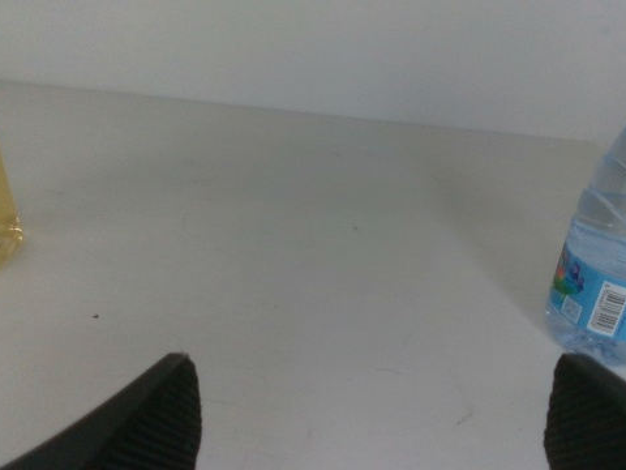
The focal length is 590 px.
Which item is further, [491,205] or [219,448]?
[491,205]

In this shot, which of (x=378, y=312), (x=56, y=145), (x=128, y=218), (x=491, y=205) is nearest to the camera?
(x=378, y=312)

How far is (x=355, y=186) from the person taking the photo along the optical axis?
497 mm

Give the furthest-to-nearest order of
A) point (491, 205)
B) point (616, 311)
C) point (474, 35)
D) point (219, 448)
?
point (474, 35)
point (491, 205)
point (616, 311)
point (219, 448)

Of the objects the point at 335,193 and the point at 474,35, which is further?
the point at 474,35

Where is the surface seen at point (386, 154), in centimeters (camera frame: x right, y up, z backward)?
(6.9, 7.5, -55.1)

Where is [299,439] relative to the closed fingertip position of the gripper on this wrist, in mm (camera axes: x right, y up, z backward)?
(-20, -66, -165)

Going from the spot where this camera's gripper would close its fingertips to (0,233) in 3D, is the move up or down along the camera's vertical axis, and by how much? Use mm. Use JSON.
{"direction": "up", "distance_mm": 33}

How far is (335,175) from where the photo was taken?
1.675 ft

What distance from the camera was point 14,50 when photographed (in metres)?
0.63

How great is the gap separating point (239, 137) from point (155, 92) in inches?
5.34

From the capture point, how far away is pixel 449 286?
38.8cm

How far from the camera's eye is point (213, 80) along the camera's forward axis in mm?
620

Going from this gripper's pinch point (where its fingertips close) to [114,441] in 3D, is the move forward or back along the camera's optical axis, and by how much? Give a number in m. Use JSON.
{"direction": "back", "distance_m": 0.035}

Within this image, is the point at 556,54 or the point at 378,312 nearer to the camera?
the point at 378,312

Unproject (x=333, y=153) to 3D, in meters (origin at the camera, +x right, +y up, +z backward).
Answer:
(0.019, 0.076, -0.547)

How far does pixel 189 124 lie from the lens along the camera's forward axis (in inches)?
22.80

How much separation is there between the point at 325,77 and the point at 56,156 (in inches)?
10.34

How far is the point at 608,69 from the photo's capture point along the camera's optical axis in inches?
22.20

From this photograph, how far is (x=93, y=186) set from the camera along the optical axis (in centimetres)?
47.0

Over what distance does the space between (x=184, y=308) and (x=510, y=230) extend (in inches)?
9.93

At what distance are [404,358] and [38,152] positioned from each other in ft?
1.19

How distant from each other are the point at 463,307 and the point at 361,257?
0.08m

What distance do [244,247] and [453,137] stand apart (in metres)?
0.28

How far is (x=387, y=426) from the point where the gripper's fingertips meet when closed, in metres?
0.19

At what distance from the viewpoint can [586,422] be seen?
99 millimetres

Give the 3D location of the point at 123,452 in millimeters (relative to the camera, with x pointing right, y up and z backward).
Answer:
(-26, -30, -84)
